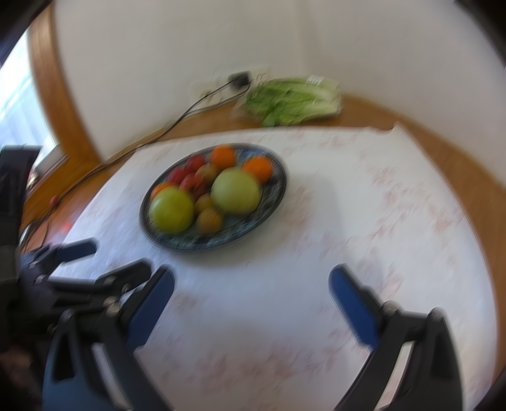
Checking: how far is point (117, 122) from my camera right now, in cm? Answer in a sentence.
It's 41.3 cm away.
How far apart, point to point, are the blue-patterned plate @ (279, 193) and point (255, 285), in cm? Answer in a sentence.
That's roughly 9.3 cm.
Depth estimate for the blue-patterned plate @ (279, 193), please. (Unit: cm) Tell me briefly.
Estimated at 19.3 cm.
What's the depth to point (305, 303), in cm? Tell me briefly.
Close to 13.0 cm.
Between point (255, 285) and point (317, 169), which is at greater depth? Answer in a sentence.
The more distant is point (317, 169).
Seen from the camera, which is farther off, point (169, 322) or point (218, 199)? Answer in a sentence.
Point (218, 199) is more distant.
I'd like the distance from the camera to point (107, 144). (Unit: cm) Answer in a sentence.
Point (107, 144) sits about 42.8 cm away.
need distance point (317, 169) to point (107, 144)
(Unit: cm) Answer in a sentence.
The distance is about 56.4 cm.
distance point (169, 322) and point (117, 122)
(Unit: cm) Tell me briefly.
Roughly 54.5 cm in a straight line.
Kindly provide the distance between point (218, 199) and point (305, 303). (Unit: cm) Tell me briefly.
Looks like 11.5 cm.
